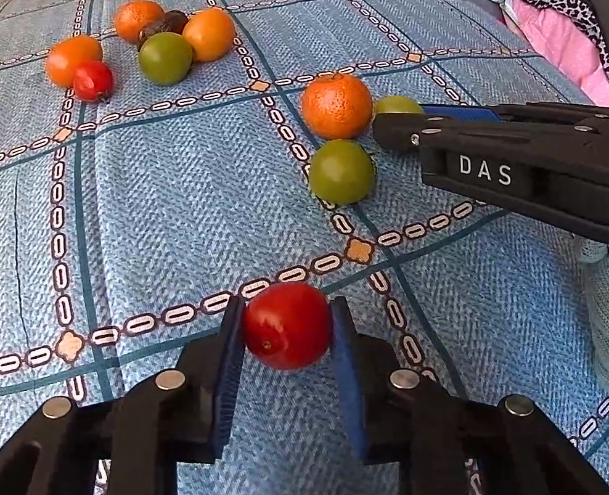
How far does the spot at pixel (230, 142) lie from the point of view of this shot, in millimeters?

about 193 mm

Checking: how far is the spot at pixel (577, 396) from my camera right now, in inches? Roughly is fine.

about 5 in

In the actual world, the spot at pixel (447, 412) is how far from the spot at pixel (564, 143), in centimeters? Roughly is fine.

about 7 cm

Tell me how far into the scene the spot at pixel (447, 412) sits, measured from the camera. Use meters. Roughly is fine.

about 0.07 m

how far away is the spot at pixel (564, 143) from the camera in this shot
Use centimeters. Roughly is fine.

about 8 cm

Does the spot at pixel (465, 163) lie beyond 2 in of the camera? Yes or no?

yes

